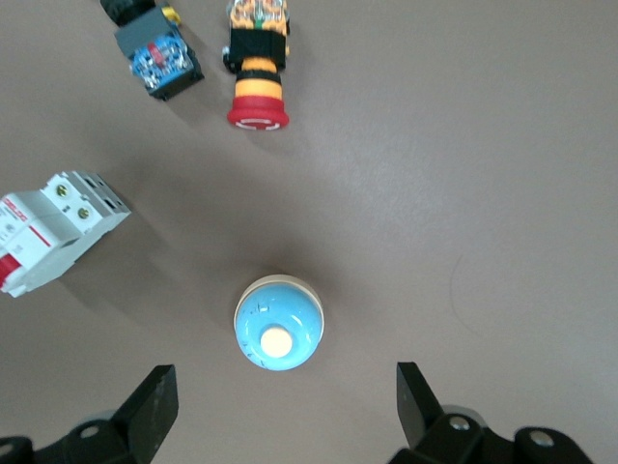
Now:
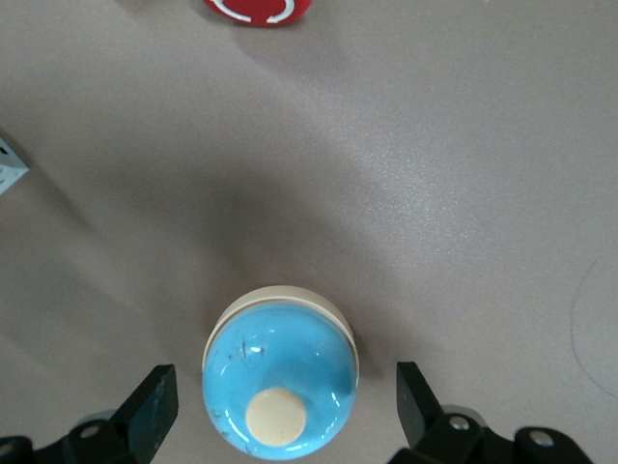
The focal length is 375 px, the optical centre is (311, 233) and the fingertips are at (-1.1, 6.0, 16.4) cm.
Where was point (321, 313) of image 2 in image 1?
[301, 289]
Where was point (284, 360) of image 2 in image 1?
[280, 313]
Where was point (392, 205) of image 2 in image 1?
[340, 226]
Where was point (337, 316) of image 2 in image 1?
[310, 291]
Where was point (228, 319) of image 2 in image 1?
[248, 294]
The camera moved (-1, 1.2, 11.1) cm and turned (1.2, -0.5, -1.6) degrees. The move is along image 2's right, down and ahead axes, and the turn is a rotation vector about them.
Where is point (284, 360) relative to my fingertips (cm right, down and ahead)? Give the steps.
Match in image 1: (280, 313)
Lens distortion: small
With the camera's turn undone = (280, 313) rotated by (-1.2, 0.5, 1.6) degrees = (281, 320)
Parallax in y = 320 - 360 = -40 px
Pixels from centre = 320 - 233 = 87 px
Depth = (focal length * move down - pixels from centre * move ahead) / parallax = (375 * 1.2 - 87 * 11.1) / (-40) = (450 - 965.7) / (-40) = -515.7 / (-40) = 12.9 cm
Right of the camera = (x - centre x) * depth / focal length = (284 - 311) * 12.9 / 375 = -0.9 cm
Down from the camera = (y - centre y) * depth / focal length = (360 - 233) * 12.9 / 375 = 4.4 cm
From the fingertips = (right, down, depth) - fingertips = (-0.9, 4.4, 12.9) - (-1.1, 6.0, 16.4) = (0.2, -1.6, -3.5) cm
Between the fingers? no
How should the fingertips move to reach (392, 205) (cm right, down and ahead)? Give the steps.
Match in image 1: (340, 226)
Lens distortion: small
With the camera's turn undone = (340, 226) rotated by (-1.2, 0.5, 1.6) degrees = (343, 235)
Parallax in x = 343 - 392 = -49 px
Pixels from centre = 343 - 311 = 32 px
Depth = (focal length * move right - pixels from centre * move ahead) / parallax = (375 * (-1) - 32 * 11.1) / (-49) = (-375 - 355.2) / (-49) = -730.2 / (-49) = 14.9 cm
Right of the camera = (x - centre x) * depth / focal length = (392 - 311) * 14.9 / 375 = 3.2 cm
Down from the camera = (y - centre y) * depth / focal length = (205 - 233) * 14.9 / 375 = -1.1 cm
From the fingertips = (right, down, depth) - fingertips = (3.2, -1.1, 14.9) - (-1.1, 6.0, 16.4) = (4.3, -7.1, -1.5) cm
Between the fingers? no
